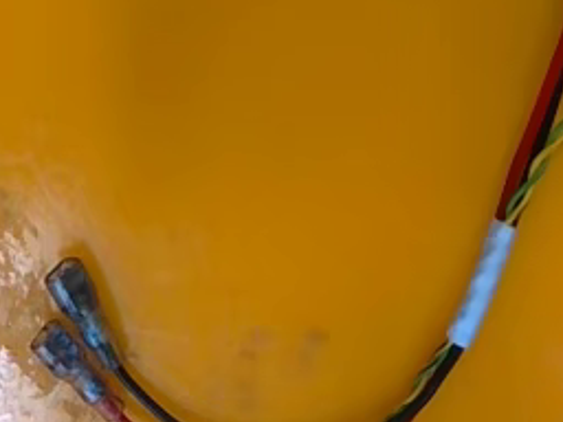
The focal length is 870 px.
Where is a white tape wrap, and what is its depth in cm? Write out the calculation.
Position in the image: (498, 240)
Edge pixels: (457, 346), (505, 225)
Size in the image = sqrt((505 - 457)^2 + (346 - 225)^2) = 130 px
Actual size ≈ 2.4 cm
Depth = focal length * actual size / size in the image = 870 * 2.4 / 130 = 16.1 cm
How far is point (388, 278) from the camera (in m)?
0.160
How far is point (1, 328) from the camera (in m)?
0.166
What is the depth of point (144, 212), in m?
0.158
